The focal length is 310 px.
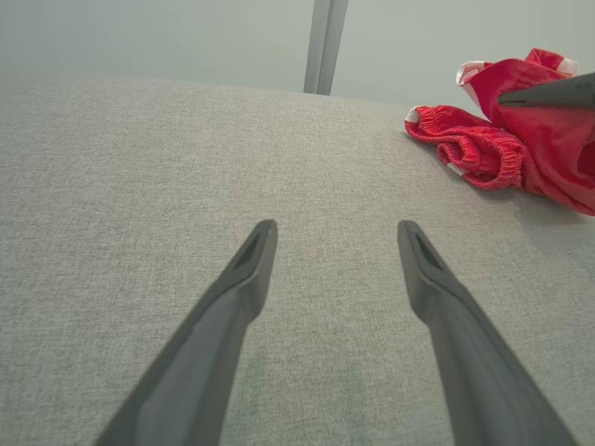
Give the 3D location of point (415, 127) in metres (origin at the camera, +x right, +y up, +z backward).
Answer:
(0.128, 0.103, -0.314)

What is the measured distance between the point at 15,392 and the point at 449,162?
32.7 centimetres

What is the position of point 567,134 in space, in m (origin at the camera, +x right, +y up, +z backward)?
(0.218, 0.072, -0.218)

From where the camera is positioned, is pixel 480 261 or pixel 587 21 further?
pixel 587 21

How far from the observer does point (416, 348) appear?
0.516 ft

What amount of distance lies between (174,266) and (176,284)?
0.038ft

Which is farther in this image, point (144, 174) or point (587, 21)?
point (587, 21)

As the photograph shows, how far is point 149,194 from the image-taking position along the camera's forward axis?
0.683 feet

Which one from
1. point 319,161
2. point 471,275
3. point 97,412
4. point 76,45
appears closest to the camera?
point 97,412

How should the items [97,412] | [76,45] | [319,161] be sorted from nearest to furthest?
[97,412] < [319,161] < [76,45]

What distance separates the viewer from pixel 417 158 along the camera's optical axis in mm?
289

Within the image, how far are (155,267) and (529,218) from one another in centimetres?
29.1

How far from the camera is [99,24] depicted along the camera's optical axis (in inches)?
22.97

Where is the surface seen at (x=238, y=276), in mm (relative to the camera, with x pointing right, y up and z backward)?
(-16, -15, -86)

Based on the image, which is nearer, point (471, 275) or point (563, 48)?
point (471, 275)

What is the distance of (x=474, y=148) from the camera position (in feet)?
0.84

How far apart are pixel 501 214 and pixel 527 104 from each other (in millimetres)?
96

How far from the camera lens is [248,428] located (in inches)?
5.09

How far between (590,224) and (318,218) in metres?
0.27

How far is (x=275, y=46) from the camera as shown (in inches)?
25.88

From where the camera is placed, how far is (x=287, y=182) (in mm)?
235

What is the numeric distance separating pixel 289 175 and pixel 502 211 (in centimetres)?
18.7

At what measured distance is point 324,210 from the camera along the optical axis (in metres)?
0.22
